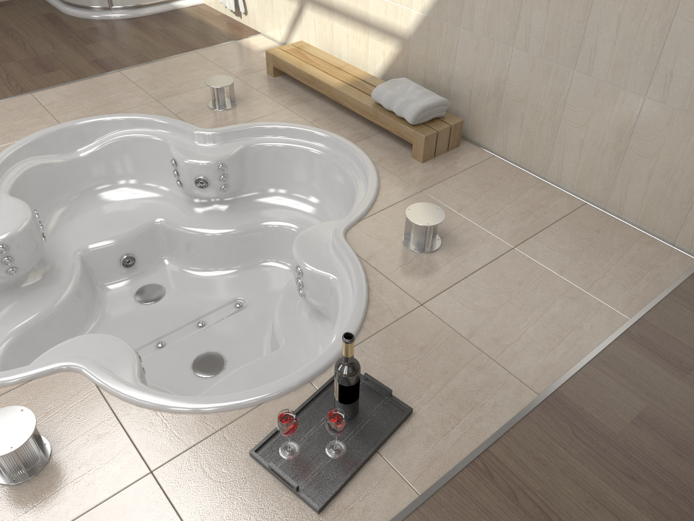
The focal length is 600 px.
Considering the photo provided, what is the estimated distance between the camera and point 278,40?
3910mm

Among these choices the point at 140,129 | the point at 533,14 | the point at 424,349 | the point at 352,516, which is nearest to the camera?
the point at 352,516

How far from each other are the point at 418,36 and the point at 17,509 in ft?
8.31

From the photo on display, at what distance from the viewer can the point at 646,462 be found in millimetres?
1617

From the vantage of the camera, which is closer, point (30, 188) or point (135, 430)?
point (135, 430)

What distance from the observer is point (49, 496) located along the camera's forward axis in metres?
1.51

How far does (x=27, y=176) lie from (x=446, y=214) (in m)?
1.94

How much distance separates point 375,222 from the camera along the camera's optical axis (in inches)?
95.5

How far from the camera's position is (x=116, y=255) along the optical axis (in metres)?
2.98

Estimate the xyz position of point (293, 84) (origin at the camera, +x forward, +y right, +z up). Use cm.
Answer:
(342, -30, 100)

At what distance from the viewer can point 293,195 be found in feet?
10.4

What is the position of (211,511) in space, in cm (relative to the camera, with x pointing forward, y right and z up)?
(149, -34, -62)

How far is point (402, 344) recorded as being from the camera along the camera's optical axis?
75.7 inches

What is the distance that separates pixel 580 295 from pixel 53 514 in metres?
1.74

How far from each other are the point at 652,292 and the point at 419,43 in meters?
1.62

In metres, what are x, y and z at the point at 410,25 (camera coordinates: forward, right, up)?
(2.96, 0.31, 1.16)

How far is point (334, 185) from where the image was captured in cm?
299

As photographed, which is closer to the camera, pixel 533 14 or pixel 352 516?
pixel 352 516

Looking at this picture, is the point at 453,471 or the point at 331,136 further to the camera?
the point at 331,136

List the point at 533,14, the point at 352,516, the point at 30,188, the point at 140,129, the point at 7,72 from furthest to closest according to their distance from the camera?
1. the point at 7,72
2. the point at 140,129
3. the point at 30,188
4. the point at 533,14
5. the point at 352,516

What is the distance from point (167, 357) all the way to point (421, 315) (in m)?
1.27

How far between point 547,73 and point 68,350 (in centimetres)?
210

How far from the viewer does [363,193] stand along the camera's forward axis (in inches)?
105
